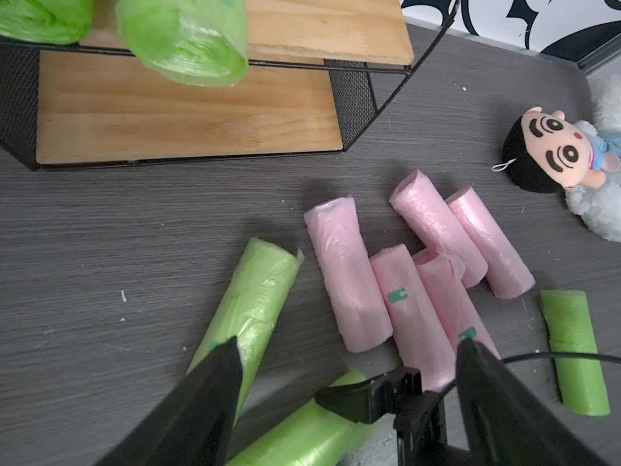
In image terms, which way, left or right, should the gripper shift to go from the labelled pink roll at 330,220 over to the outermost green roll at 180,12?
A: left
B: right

A: left

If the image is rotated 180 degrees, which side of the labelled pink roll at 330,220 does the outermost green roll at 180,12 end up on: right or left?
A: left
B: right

B: right

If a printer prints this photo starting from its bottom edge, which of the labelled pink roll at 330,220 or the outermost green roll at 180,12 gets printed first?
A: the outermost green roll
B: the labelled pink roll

B: the labelled pink roll

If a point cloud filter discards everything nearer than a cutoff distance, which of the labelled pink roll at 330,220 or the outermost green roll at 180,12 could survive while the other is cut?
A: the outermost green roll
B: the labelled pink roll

B: the labelled pink roll

